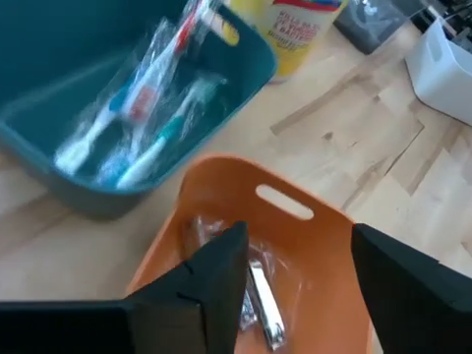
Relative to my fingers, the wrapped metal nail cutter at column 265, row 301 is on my left.
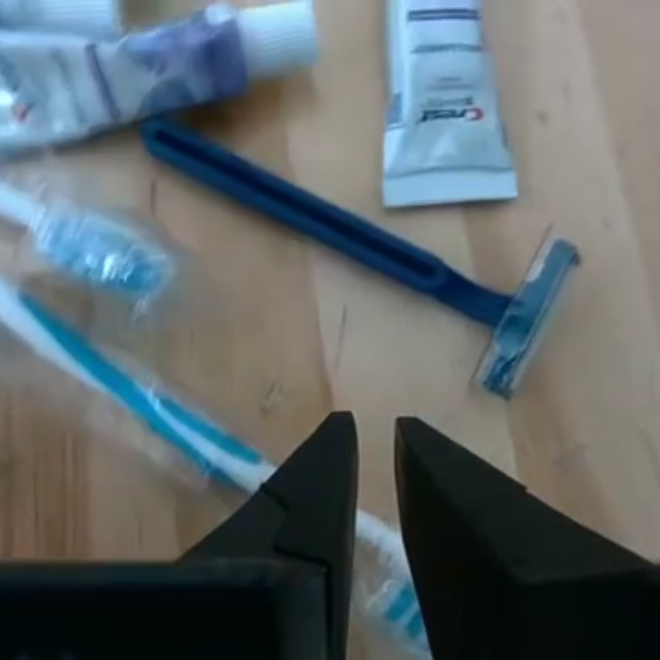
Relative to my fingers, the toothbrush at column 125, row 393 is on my left.
